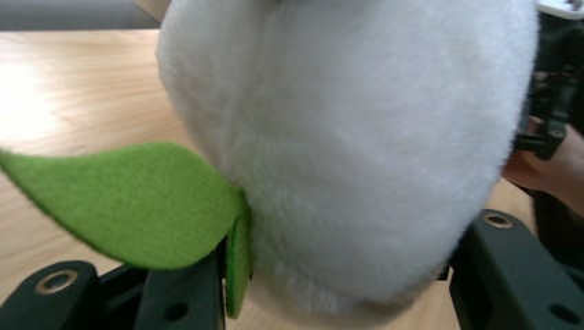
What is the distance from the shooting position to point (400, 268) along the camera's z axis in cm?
6.6

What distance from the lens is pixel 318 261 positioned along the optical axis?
67 millimetres

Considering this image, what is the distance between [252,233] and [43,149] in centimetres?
24.0

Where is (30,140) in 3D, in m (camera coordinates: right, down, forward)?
(-0.201, -0.019, 0.228)

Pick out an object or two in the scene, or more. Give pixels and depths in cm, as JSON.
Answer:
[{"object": "green leaf", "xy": [130, 206], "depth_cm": 4.5}]

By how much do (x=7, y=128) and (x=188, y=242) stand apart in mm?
269

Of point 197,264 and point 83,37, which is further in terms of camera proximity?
point 83,37

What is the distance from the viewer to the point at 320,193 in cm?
6.1

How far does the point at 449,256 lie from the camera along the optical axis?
71 millimetres

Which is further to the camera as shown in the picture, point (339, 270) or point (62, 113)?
point (62, 113)

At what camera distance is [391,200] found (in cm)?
5.9

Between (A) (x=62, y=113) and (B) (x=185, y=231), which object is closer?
(B) (x=185, y=231)

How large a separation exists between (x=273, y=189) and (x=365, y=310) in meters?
0.039

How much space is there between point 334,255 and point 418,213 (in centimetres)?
2.0

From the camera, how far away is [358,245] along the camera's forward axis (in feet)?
0.208

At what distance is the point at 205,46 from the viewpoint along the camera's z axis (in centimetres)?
6.8

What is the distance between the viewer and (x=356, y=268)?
0.066 meters

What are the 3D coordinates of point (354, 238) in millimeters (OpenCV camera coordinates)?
(13, 15, 63)
